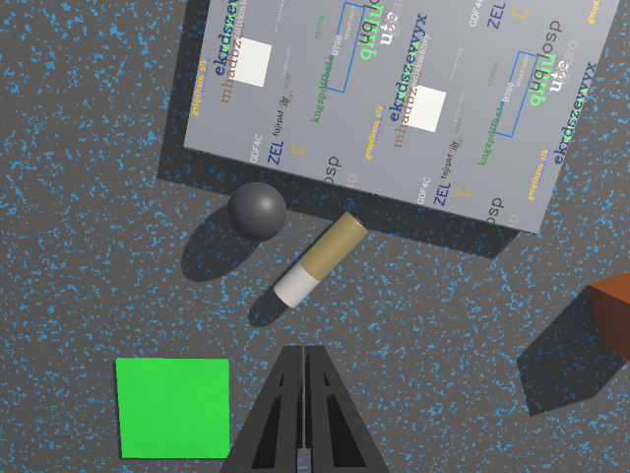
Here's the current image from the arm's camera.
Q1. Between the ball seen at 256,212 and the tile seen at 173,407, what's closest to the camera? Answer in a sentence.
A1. Of the ball seen at 256,212 and the tile seen at 173,407, the shallower in depth is the ball.

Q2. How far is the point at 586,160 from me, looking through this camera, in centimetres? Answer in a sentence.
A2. The point at 586,160 lies at roughly 26 cm from the camera.

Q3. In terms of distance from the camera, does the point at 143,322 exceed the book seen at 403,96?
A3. yep

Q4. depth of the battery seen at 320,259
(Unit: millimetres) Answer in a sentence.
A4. In this image, the depth of the battery seen at 320,259 is roughly 249 mm.

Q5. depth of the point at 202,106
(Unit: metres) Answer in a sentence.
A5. The distance from the camera to the point at 202,106 is 0.23 m.

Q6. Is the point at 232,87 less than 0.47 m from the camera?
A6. yep

